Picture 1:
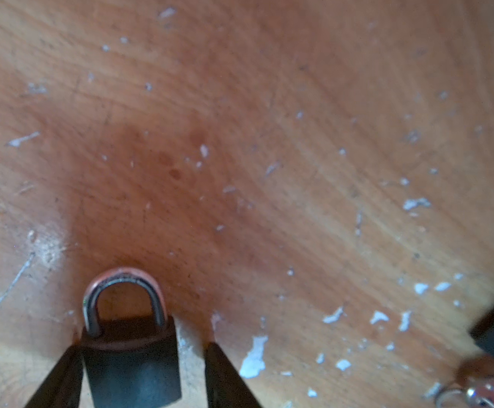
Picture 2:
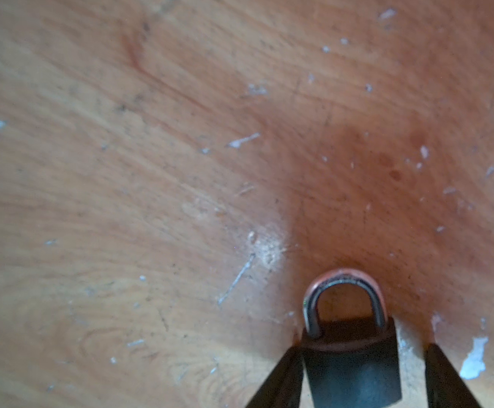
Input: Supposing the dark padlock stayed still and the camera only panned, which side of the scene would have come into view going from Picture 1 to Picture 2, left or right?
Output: left
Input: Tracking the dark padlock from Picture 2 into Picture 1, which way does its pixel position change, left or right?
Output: left
